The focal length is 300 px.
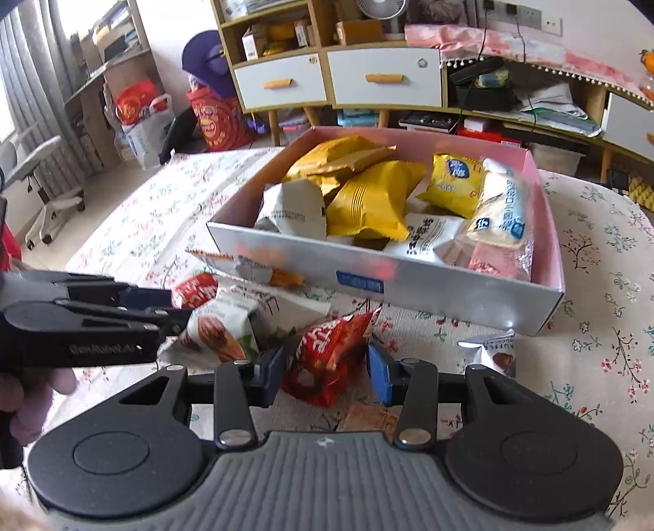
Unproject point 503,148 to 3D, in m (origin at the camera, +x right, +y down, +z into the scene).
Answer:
(0.183, -0.133, 0.253)

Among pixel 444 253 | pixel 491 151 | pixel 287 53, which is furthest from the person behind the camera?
pixel 287 53

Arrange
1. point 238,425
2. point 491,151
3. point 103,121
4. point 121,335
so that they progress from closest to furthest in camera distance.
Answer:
point 238,425, point 121,335, point 491,151, point 103,121

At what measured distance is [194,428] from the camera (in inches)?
6.42

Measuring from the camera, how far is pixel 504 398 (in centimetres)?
6.9

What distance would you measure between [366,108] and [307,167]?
0.817 m

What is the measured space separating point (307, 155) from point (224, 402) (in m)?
0.253

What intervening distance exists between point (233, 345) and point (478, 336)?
0.142 m

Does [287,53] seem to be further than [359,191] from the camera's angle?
Yes

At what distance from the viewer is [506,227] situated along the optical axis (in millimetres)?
163

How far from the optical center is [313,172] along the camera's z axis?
0.839 ft

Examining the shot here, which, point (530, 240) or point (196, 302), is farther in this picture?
point (196, 302)

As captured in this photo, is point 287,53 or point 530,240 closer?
point 530,240

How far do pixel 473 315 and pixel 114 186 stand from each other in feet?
6.504

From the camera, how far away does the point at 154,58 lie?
122.7cm

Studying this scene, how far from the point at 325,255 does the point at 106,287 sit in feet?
0.523

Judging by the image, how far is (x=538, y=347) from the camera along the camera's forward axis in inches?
6.17

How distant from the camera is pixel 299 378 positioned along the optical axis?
131 millimetres

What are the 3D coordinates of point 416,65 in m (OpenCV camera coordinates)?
(0.277, -0.645, 0.727)

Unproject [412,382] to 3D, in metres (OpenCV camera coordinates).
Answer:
(0.025, 0.030, 0.080)

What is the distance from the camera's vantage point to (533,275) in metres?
0.181

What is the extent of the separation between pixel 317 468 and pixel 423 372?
49mm

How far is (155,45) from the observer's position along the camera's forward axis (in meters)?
1.153
